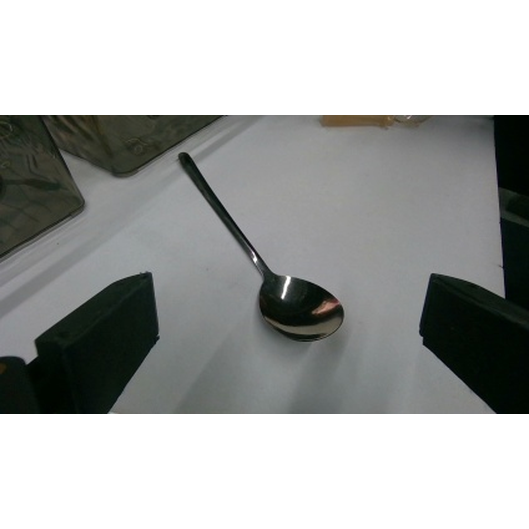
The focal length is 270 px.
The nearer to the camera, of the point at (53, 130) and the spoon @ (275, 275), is the spoon @ (275, 275).
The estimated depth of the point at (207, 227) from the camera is eighteen centimetres.
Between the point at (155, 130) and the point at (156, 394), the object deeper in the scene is the point at (155, 130).
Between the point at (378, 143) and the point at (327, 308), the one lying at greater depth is the point at (378, 143).
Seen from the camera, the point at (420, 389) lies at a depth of thirteen centimetres.
